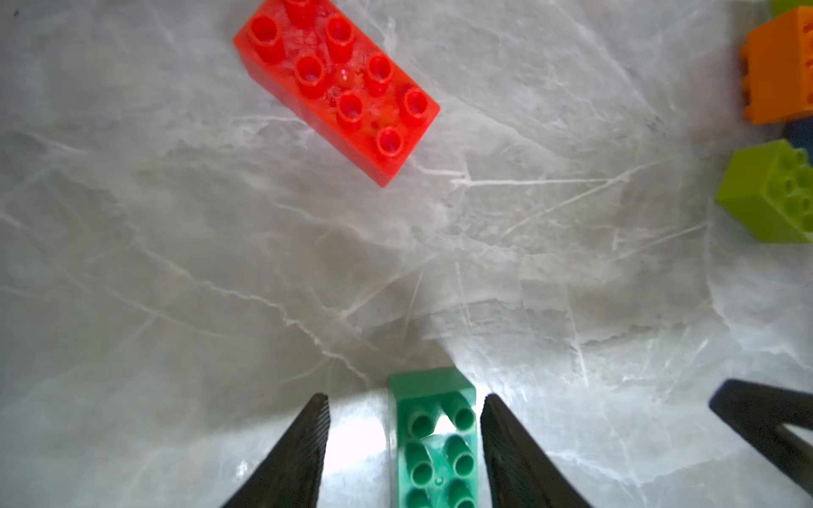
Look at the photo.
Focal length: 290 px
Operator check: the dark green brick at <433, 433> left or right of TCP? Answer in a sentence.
With the gripper as reference, the dark green brick at <433, 433> sits to the right.
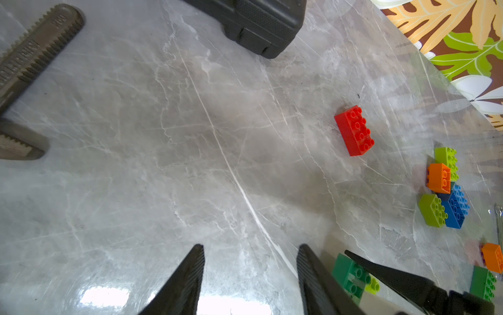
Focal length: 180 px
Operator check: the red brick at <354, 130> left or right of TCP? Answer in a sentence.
With the gripper as reference, the red brick at <354, 130> sits to the right.
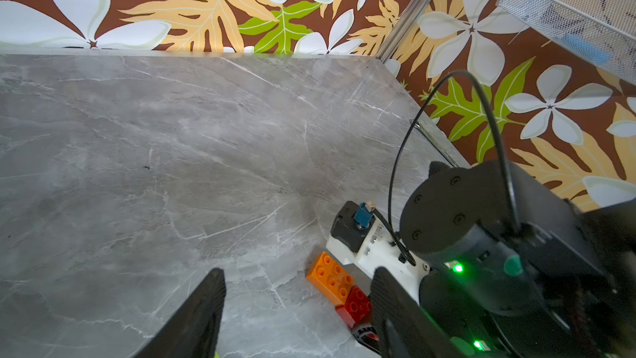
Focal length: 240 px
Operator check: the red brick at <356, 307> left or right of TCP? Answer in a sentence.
With the gripper as reference, the red brick at <356, 307> sits to the right.
